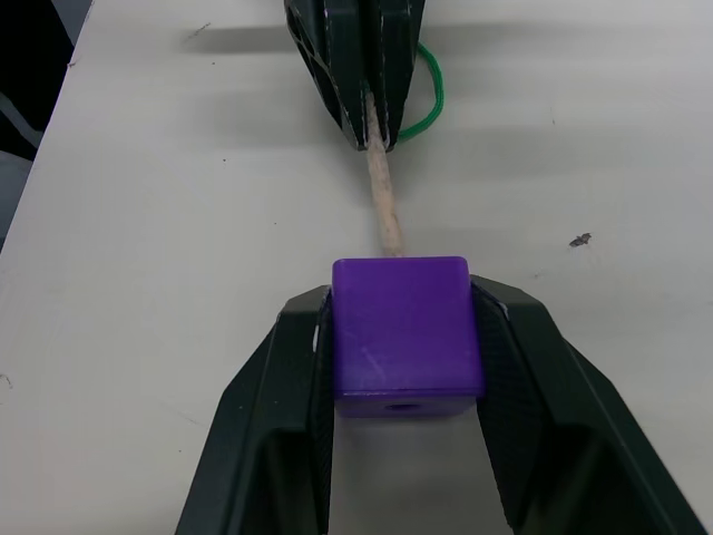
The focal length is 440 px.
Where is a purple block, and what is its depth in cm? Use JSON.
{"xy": [403, 322], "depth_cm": 8.2}
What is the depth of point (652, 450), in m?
0.06
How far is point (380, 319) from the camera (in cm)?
8.3
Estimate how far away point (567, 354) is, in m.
0.07
